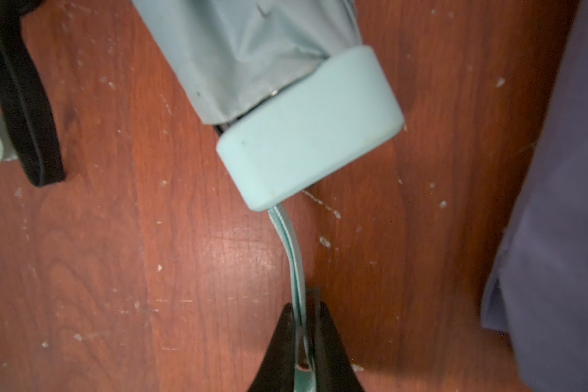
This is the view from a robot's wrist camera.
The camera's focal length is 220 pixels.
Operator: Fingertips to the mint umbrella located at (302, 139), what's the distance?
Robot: 0.072 m.
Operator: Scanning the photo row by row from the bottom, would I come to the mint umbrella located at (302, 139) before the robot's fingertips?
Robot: No.
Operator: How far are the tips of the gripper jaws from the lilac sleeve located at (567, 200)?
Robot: 0.091 m.
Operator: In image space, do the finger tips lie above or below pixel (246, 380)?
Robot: Above.
